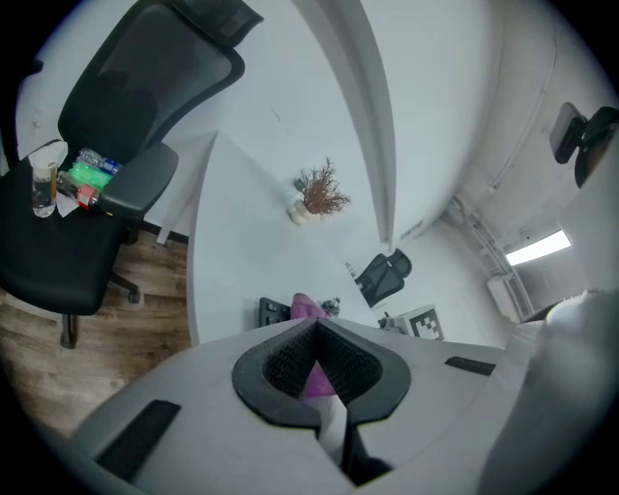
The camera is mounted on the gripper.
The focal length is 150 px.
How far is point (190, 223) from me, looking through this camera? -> Around 740mm
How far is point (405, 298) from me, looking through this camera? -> Around 2703mm
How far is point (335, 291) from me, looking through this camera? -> Around 524mm
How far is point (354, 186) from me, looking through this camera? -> Around 1107mm
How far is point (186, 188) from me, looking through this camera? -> Around 572mm
